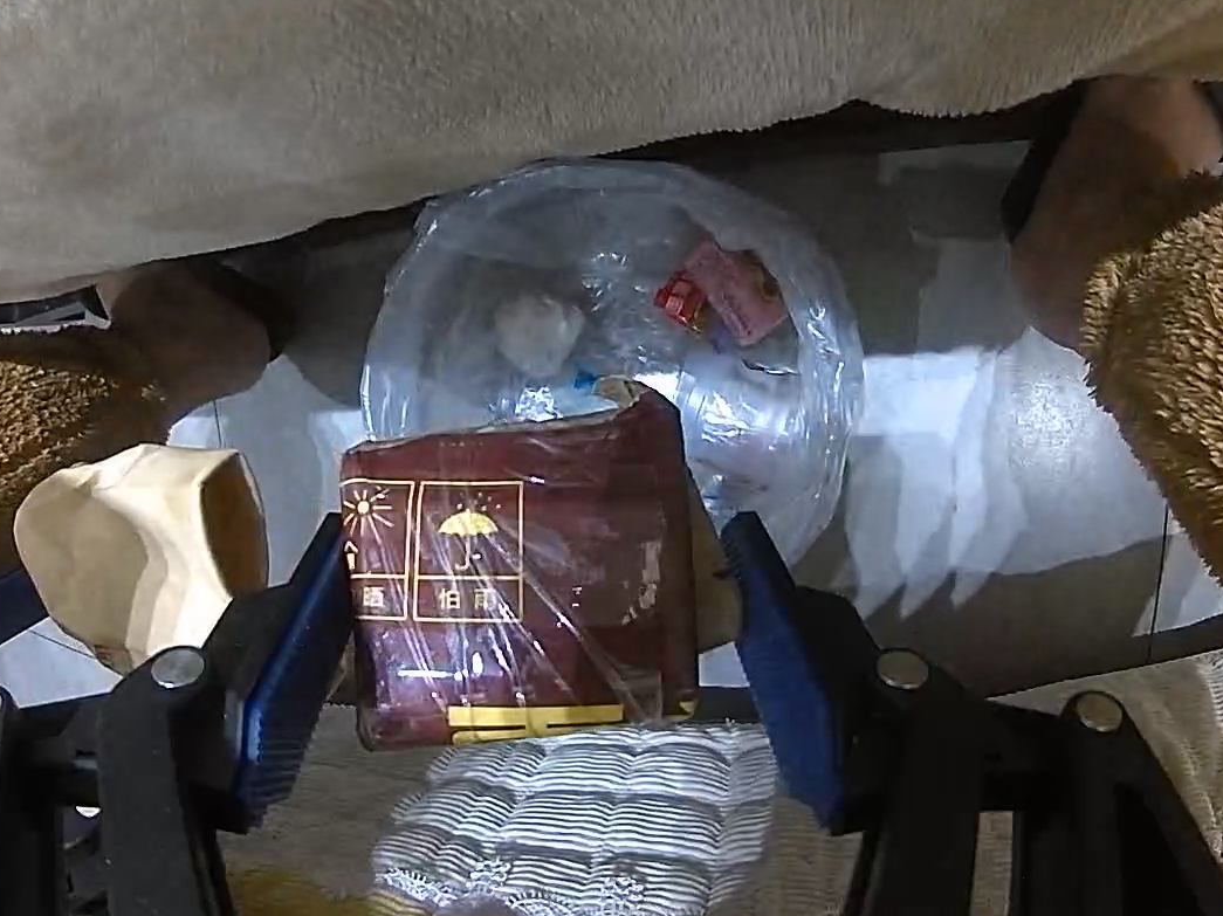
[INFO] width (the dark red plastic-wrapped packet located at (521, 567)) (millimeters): 51
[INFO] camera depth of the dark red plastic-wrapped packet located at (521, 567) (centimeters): 10.0
